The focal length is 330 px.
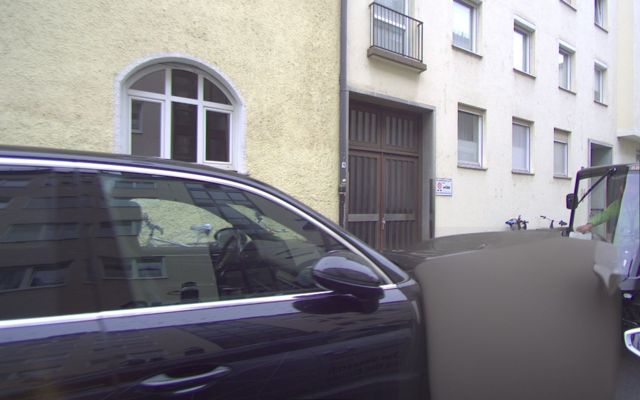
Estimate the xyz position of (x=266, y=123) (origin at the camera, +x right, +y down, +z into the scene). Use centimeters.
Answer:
(-94, -127, 552)

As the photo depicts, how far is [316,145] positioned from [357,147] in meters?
1.40

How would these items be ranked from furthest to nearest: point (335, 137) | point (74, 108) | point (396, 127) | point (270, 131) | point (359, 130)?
point (396, 127)
point (359, 130)
point (335, 137)
point (270, 131)
point (74, 108)

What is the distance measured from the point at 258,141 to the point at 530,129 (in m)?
8.82

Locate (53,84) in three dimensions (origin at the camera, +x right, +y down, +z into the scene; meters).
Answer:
(-3.35, -1.41, 4.09)

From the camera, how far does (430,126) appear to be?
25.1 ft

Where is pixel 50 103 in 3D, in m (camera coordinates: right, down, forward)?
(-3.37, -1.18, 4.06)

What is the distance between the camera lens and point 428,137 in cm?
772

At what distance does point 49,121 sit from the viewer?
4062 millimetres

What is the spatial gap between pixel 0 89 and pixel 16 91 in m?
0.14

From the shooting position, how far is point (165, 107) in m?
4.93

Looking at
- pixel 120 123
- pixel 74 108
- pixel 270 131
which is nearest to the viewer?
pixel 74 108

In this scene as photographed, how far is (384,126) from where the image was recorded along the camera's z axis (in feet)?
24.4

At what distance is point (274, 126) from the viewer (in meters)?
5.61

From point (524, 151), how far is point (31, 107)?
11.5m

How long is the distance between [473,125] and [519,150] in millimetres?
2118

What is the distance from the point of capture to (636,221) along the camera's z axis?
12.4ft

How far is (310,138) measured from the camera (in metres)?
5.98

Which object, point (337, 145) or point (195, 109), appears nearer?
point (195, 109)

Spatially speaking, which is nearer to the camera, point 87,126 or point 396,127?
point 87,126

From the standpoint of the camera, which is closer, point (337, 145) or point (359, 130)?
point (337, 145)

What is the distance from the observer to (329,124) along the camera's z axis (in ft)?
20.3

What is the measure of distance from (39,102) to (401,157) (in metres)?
6.46
